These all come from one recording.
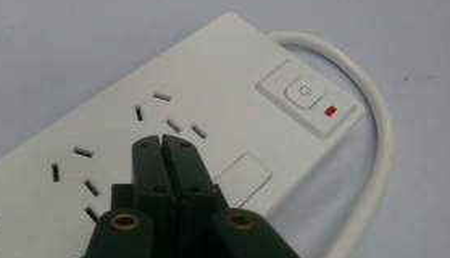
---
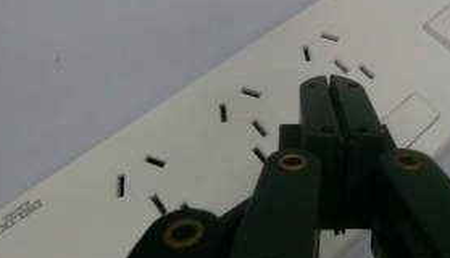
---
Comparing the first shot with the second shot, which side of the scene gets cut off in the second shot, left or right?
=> right
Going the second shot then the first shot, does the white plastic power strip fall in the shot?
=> yes
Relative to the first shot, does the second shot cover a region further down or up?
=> down
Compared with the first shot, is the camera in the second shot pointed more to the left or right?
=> left
